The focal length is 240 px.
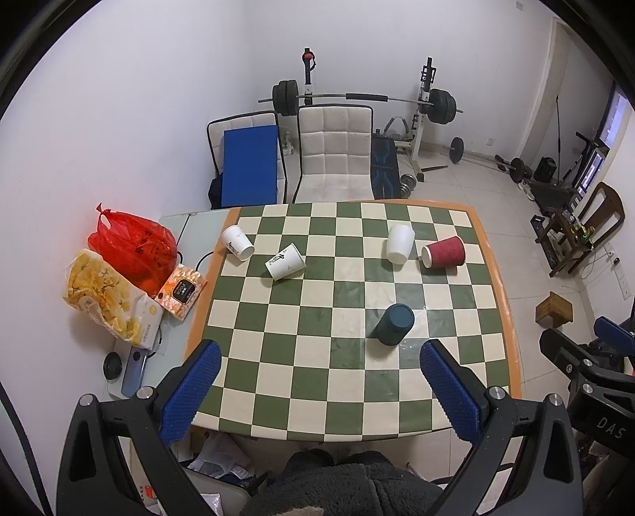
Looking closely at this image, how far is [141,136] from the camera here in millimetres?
605

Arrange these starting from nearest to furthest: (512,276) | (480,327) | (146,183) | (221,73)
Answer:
(480,327) → (146,183) → (221,73) → (512,276)

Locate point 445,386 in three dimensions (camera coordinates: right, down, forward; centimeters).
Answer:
(5.3, 4.9, 8.3)

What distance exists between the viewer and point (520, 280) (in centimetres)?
137.6

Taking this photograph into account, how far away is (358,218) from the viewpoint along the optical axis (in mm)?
742

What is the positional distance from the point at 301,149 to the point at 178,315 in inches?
42.05

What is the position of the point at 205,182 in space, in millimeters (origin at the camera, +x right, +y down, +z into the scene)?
(-612, -465, 1157)

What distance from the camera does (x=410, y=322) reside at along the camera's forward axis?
1.446 ft

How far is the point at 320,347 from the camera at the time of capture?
53.4 centimetres

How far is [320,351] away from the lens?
1.731 feet

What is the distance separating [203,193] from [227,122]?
0.410 metres

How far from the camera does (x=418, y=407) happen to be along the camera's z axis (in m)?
0.441

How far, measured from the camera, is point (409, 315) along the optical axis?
448 mm

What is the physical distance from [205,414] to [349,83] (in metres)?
2.433

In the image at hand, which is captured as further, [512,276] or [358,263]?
[512,276]

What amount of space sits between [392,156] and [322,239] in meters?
1.555

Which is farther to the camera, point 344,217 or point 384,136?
point 384,136
